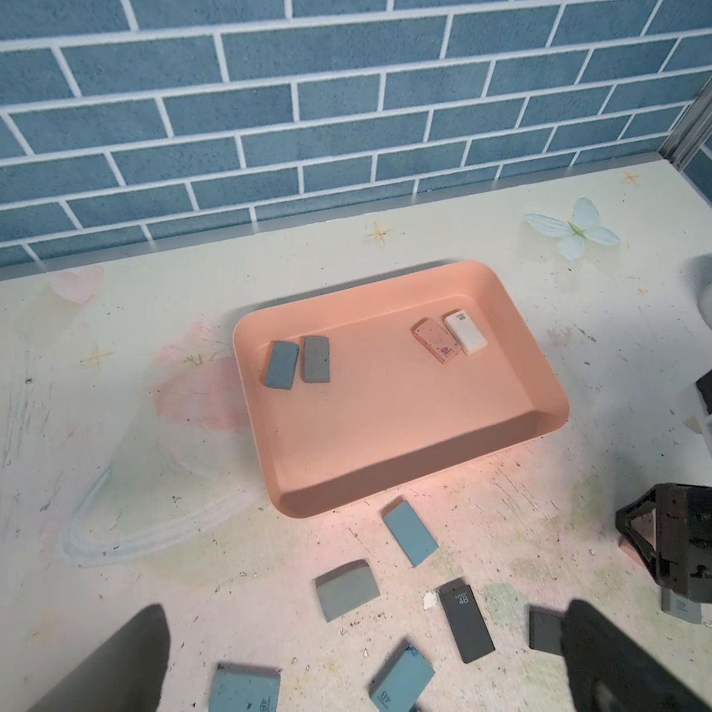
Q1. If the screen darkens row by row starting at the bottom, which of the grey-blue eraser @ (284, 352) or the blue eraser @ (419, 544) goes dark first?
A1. The blue eraser.

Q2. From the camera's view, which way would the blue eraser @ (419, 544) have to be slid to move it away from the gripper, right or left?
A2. Right.

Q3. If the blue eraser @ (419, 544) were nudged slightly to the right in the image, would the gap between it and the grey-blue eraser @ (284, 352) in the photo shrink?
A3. No.

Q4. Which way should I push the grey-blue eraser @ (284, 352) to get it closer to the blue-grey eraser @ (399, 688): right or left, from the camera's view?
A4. Right.

